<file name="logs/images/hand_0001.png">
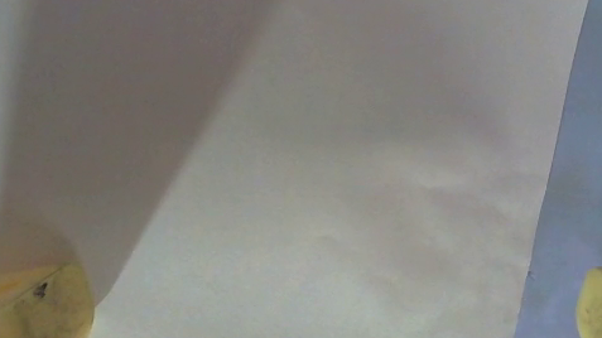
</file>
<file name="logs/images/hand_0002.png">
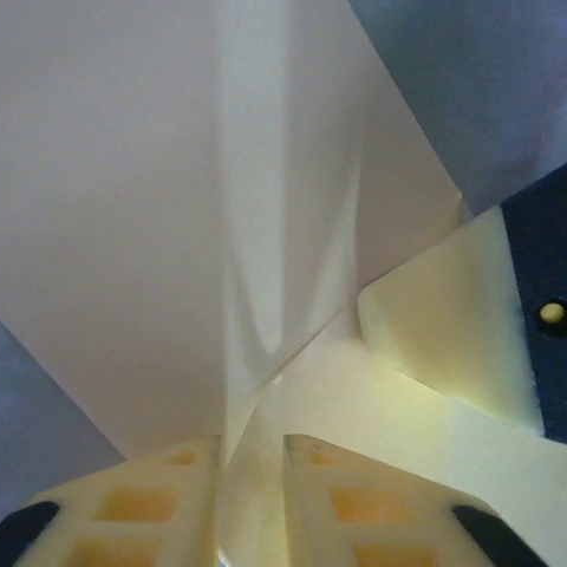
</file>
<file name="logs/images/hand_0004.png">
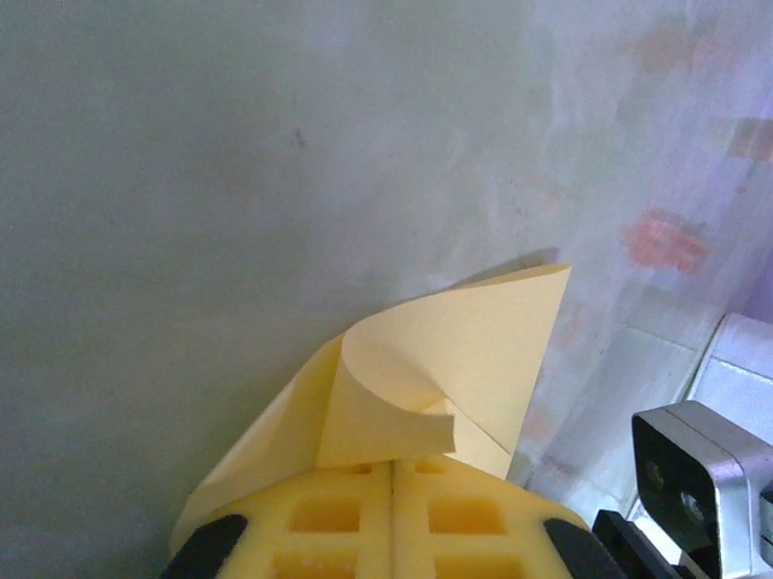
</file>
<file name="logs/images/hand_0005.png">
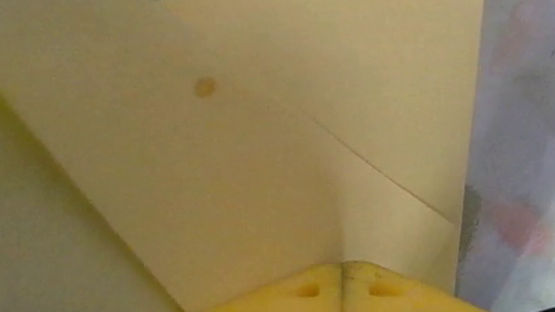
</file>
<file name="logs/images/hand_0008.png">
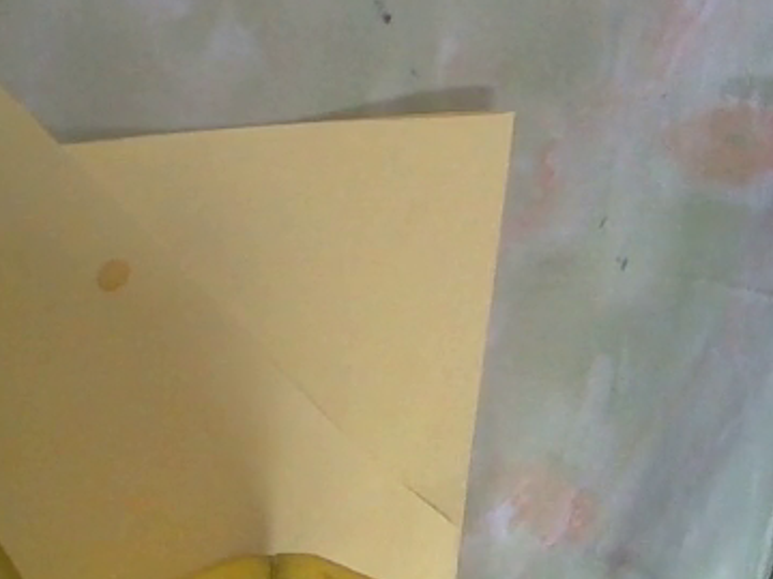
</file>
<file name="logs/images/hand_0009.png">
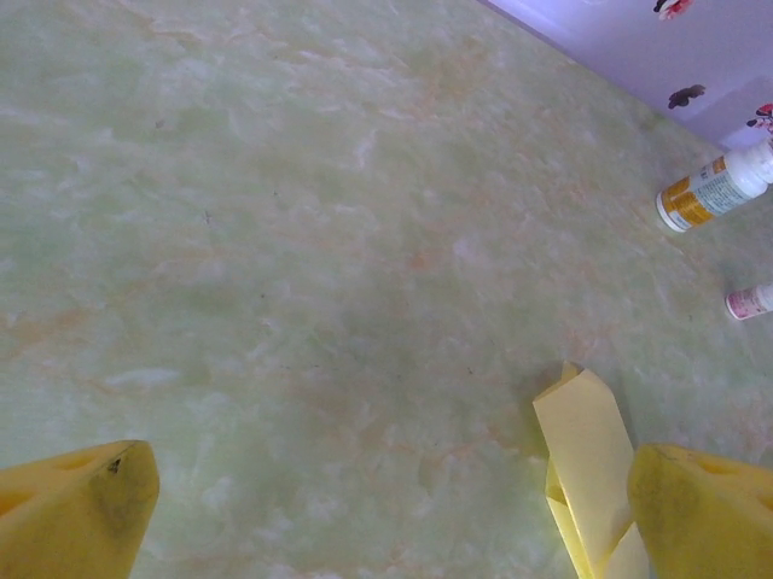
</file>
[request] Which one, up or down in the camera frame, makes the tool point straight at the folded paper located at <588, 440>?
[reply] down
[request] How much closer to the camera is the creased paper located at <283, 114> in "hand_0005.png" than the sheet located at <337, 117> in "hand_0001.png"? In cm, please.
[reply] 3.0
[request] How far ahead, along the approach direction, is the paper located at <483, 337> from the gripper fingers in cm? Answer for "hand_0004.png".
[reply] 1.6
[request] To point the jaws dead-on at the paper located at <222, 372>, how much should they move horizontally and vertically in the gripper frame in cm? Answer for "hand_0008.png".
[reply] 0.5 left, then 2.5 up
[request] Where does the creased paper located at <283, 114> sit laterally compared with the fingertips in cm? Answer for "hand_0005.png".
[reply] 0.9 left
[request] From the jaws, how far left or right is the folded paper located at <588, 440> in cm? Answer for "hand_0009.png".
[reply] 13.1 right
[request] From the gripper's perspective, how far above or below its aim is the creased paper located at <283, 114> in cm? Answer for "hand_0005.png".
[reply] 3.1 up
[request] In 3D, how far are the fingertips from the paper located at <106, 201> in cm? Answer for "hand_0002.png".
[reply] 5.4
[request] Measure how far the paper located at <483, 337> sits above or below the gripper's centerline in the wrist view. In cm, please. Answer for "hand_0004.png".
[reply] 1.4 up
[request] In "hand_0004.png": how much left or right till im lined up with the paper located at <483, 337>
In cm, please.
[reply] 2.0 right
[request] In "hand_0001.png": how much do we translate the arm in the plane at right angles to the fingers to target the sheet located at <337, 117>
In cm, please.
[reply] 0.1 right, then 1.7 up
